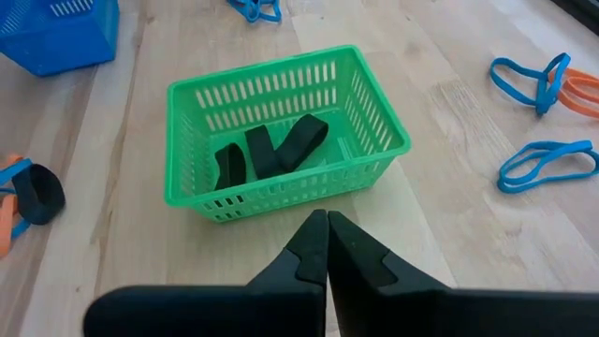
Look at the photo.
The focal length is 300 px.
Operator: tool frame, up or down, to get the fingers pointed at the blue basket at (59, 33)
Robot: You'd move up.
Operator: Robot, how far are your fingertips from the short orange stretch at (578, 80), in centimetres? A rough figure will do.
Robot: About 30 cm straight-line.
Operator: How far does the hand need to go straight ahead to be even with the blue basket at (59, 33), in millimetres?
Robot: I'd say 239 mm.
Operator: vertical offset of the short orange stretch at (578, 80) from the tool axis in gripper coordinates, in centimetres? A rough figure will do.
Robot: Move the gripper 4 cm up.
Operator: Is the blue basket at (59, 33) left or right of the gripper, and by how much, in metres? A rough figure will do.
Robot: About 0.26 m to the left, I think.
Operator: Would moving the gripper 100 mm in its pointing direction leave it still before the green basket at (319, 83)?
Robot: Yes
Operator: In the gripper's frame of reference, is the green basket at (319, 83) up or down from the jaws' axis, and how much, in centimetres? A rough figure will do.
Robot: Shift 3 cm up.
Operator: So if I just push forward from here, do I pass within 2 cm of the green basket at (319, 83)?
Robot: No
